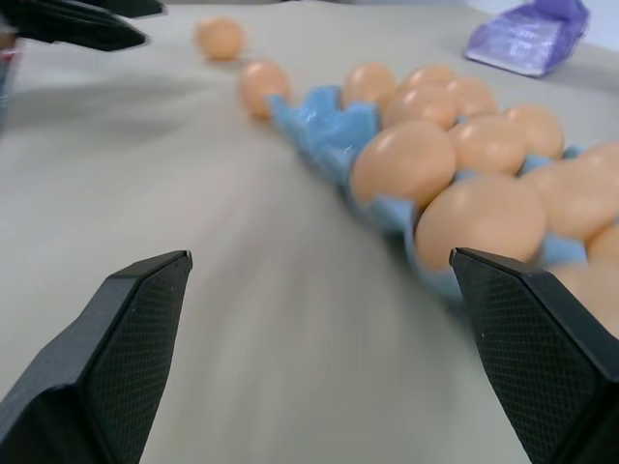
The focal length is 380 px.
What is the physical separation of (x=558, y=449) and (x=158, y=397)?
7.3 centimetres

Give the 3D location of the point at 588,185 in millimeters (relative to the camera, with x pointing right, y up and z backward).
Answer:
(121, 19, -161)

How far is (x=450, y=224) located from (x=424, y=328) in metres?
0.043

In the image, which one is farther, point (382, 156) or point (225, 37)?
point (225, 37)

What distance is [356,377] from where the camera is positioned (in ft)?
0.441

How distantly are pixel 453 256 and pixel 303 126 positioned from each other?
14.5 cm

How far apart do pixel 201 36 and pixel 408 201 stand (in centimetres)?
31.6

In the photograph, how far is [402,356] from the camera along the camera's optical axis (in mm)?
142

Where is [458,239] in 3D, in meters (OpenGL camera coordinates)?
(0.060, -0.004, -0.146)

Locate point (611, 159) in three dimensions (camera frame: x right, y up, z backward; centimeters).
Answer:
(13.9, 3.2, -17.1)

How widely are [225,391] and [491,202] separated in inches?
4.75

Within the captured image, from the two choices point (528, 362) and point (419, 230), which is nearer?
point (528, 362)

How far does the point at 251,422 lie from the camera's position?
120mm

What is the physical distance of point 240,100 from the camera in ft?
1.076

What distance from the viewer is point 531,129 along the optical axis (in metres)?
0.216

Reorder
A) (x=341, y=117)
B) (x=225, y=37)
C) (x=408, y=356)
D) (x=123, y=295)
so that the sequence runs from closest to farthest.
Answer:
1. (x=123, y=295)
2. (x=408, y=356)
3. (x=341, y=117)
4. (x=225, y=37)

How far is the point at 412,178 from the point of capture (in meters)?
0.173

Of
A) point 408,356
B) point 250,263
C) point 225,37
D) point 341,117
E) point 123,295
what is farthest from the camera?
point 225,37

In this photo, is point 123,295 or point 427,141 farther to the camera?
point 427,141

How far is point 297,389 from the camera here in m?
0.130

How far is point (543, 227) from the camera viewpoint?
146mm

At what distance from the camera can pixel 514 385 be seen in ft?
0.242

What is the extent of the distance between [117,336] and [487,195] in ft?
0.455
